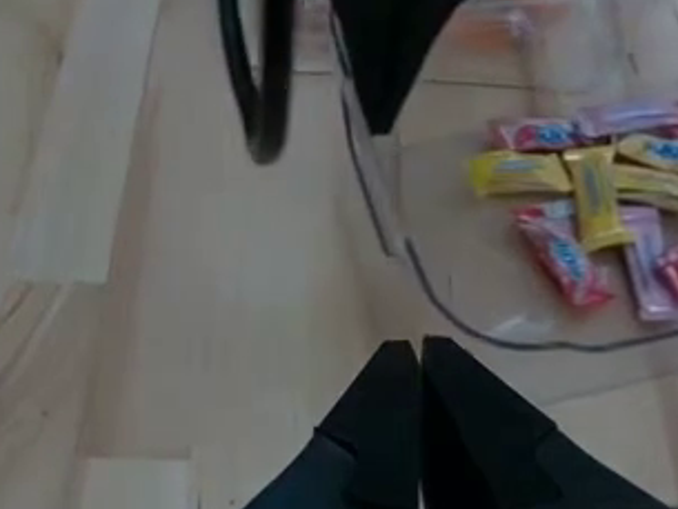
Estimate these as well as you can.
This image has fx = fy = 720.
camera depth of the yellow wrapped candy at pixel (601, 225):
14 inches.
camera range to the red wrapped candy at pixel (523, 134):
15 inches.
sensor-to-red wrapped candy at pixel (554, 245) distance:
14 inches.
